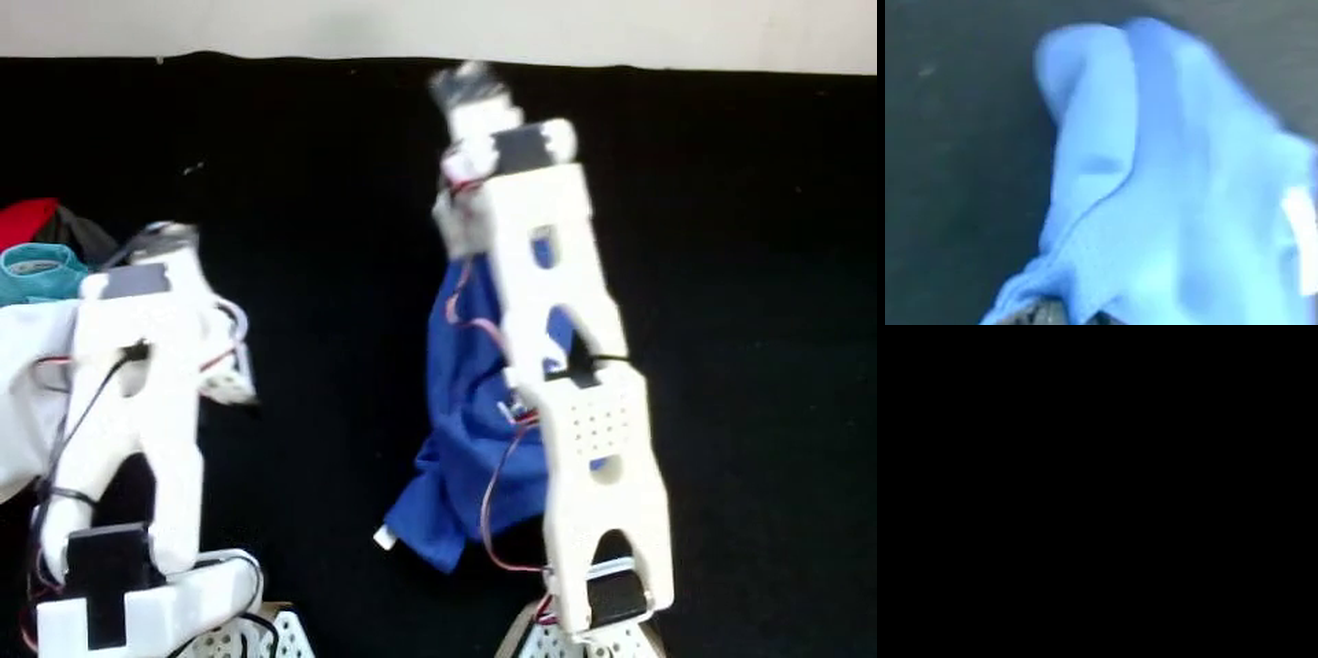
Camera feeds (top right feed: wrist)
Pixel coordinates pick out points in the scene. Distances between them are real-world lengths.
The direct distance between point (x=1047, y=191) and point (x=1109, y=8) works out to 6 centimetres.
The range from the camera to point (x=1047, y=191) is 22 centimetres.
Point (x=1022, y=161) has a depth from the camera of 22 centimetres.
